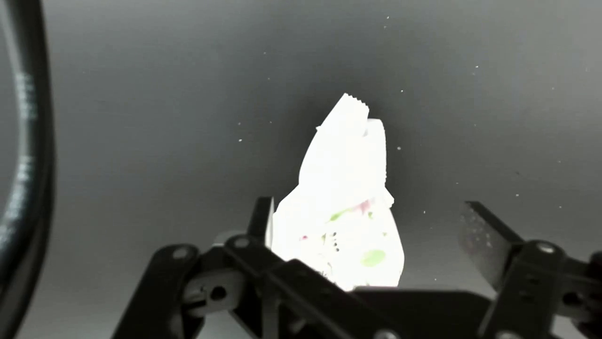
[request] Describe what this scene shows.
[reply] A white, crumpled item with a few coloured marks lies on a dark grey surface dotted with small pale specks. Black gripper parts reach in along the bottom edge, and a dark cable curves down the left side.
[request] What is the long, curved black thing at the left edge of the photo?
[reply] It looks like a cable or hose.
[request] What's the depth to point column 484, row 48? (in centimeters) Digits only.
[reply] 23.1
[request] Which is farther from the spot the photo was taken from, the point seen at column 345, row 179 or the table seen at column 164, row 118?
[reply] table
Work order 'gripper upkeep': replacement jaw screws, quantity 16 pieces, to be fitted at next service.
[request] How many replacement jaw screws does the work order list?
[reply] The work order lists 16 pieces.
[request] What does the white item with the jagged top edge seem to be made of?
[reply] It seems to be made of thin plastic or paper, like a wrapper.
